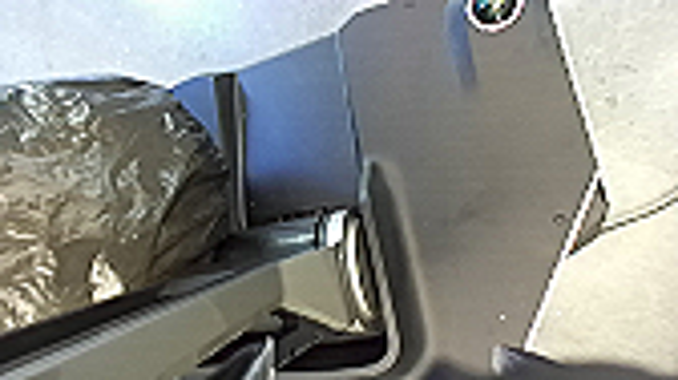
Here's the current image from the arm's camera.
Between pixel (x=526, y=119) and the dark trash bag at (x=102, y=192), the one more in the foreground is the dark trash bag at (x=102, y=192).
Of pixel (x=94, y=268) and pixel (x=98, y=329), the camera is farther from pixel (x=94, y=268).
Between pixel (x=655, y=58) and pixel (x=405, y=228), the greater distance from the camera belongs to pixel (x=655, y=58).
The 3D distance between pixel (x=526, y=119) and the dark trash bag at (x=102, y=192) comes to 39 centimetres.
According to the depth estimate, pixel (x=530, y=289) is 35 centimetres from the camera.
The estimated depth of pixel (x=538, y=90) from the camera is 37 centimetres.
